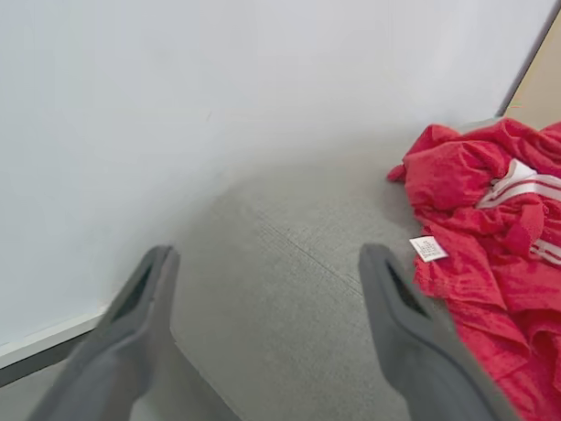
Q1. Could you estimate how far the spot at [489, 22] is from the camera?
A1. 106.3 centimetres

Q2. Estimate the distance that separates the spot at [286, 144] and the spot at [431, 133].
A2. 27.1 centimetres

Q3. Of the spot at [333, 73] and the spot at [405, 205], is the latter farther from the camera?
A3. nope

Q4. Between the spot at [489, 22] and the spot at [285, 210], what's the distance?
A4. 88.0 centimetres

Q5. distance camera the spot at [286, 144]
A5. 73.0 centimetres

Q6. what depth is the spot at [509, 161] at
A6. 44.1 centimetres

Q7. Length of the straight line joining the spot at [509, 161] and the spot at [333, 73]?
A7. 35.9 centimetres

Q8. What's the distance from my viewpoint to the spot at [431, 133]?
A8. 51.3 centimetres

